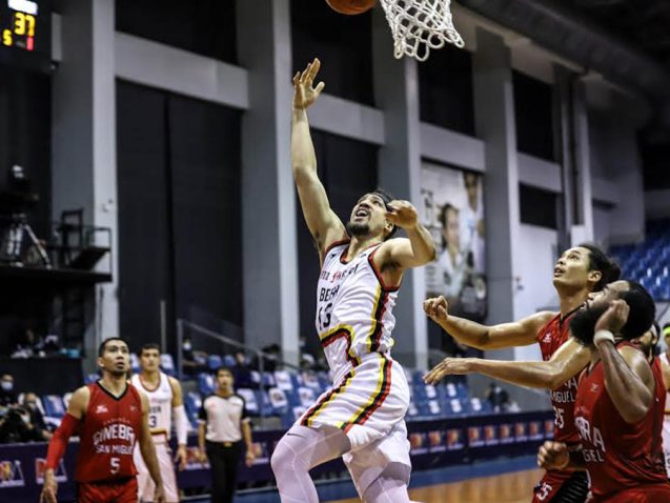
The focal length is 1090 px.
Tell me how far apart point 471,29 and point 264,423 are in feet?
52.9

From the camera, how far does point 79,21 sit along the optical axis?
1968 cm

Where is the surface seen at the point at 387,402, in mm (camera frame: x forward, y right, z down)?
(5433, 262, 753)

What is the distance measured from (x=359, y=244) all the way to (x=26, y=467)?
7.52m

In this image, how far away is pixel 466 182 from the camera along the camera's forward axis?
3001 centimetres

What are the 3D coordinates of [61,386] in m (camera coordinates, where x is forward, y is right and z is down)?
(17.21, -4.32, 2.13)

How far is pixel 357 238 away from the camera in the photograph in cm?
583

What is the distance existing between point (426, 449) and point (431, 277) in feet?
31.5

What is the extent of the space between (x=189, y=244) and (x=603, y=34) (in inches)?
554

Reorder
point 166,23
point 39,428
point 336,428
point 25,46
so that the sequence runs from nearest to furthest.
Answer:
point 336,428 < point 39,428 < point 25,46 < point 166,23

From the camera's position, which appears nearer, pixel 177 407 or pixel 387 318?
pixel 387 318

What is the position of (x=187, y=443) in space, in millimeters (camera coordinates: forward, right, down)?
(14278, -1929, 2515)

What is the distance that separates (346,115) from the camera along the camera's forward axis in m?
25.8

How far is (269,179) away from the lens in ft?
75.7

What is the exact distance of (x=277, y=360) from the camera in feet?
66.2

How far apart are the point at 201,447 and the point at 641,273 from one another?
23.3m

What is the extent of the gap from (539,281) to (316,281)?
9.69 metres

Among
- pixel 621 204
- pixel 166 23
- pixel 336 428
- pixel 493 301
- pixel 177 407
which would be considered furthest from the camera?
pixel 621 204

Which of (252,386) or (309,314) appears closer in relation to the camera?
(252,386)

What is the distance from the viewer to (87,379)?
58.0ft

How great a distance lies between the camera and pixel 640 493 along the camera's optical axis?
4349mm

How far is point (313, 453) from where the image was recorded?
5.25 meters

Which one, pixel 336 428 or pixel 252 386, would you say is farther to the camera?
pixel 252 386
